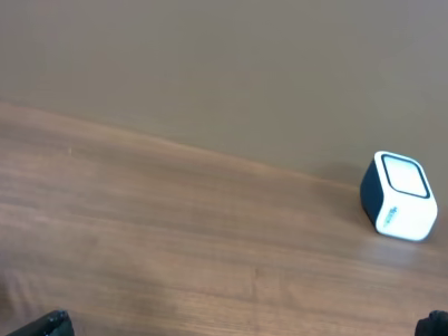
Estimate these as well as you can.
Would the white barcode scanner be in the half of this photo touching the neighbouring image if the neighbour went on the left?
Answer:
no
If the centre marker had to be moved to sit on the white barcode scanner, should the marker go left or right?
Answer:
right
